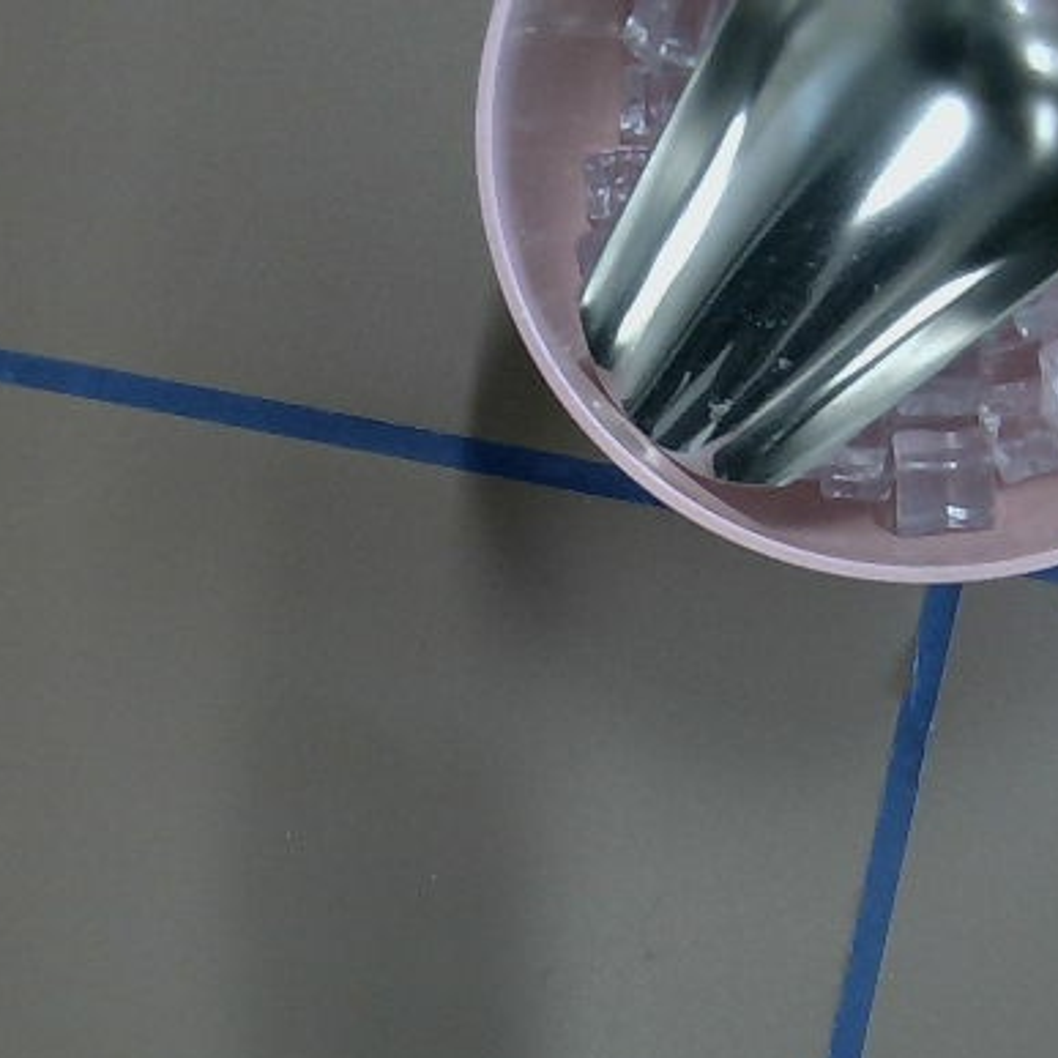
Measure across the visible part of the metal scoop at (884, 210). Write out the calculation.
Actual span ~ 9.2 cm
Opposite edges: (681, 105), (1033, 287)
Span in pixels = sqrt((1033 - 681)**2 + (287 - 105)**2) = 396 px
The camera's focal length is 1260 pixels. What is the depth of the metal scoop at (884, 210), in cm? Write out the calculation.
Distance = focal length * actual span / span in pixels = 1260 * 9.2 / 396 = 29.3 cm
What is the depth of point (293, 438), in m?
0.386
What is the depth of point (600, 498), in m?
0.382
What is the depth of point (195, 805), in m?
0.393
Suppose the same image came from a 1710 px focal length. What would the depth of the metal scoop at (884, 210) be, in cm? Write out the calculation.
Distance = focal length * actual span / span in pixels = 1710 * 9.2 / 396 = 39.7 cm
